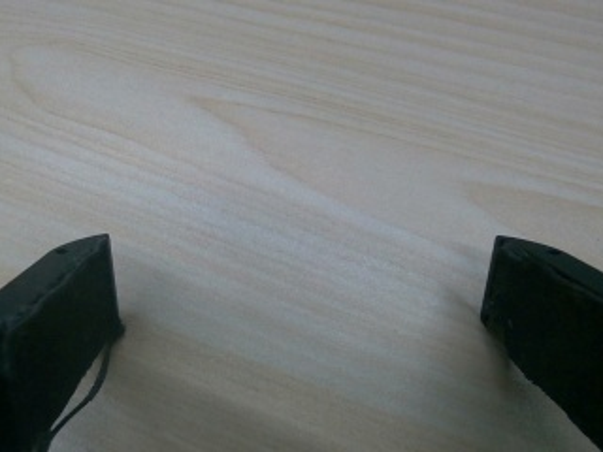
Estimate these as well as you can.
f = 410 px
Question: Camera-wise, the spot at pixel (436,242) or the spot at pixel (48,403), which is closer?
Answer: the spot at pixel (48,403)

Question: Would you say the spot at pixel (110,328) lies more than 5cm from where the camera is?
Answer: yes

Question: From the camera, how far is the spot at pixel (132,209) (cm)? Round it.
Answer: 11cm

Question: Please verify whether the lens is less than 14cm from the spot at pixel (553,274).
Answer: yes

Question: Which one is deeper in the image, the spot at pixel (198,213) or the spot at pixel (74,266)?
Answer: the spot at pixel (198,213)

